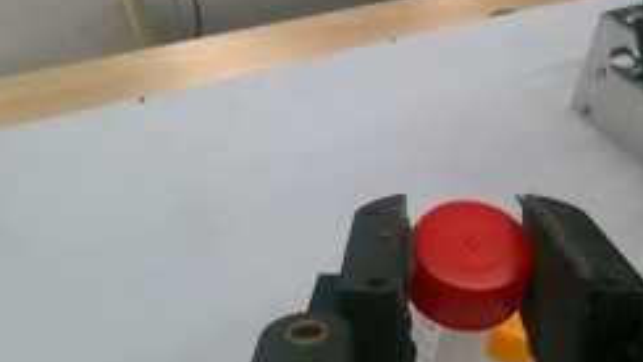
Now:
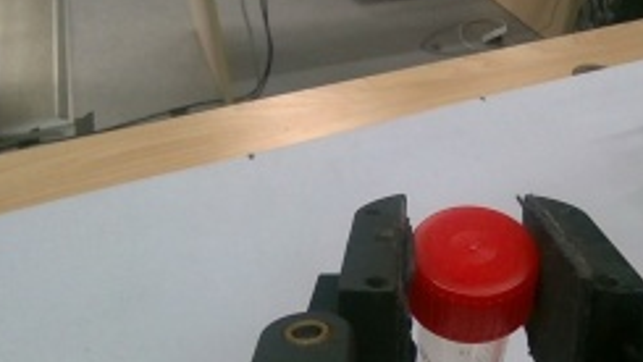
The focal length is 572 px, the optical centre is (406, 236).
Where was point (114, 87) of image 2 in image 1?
[32, 61]
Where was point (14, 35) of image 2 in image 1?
out of view
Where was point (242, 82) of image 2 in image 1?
hidden
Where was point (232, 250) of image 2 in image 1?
[115, 194]
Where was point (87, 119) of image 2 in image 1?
hidden
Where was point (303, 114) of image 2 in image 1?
[205, 60]
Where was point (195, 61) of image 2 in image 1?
[121, 33]
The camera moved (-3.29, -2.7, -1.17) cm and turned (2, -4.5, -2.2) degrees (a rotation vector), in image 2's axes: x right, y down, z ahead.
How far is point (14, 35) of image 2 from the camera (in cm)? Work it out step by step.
Match in image 1: out of view, so can't triangulate
Estimated depth ≈ 196.5 cm
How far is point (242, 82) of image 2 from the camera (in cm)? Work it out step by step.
Match in image 1: hidden, so can't triangulate
Estimated depth ≈ 178.9 cm
